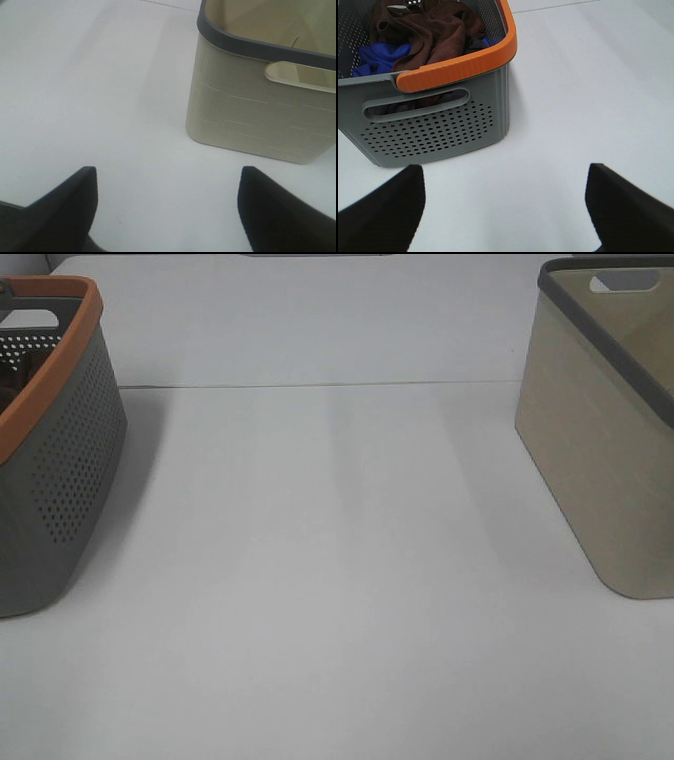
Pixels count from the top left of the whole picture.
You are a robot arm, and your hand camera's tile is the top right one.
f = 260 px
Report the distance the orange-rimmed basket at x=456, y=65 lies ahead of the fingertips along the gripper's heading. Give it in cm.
16.9

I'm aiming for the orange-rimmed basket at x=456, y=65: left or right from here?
left

